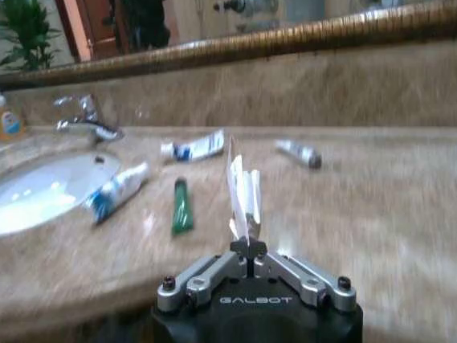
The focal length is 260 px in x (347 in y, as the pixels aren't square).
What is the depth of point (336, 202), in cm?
40.4
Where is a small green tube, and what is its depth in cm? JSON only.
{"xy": [181, 218], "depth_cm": 42.4}
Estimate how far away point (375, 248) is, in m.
0.33
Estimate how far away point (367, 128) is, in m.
0.56
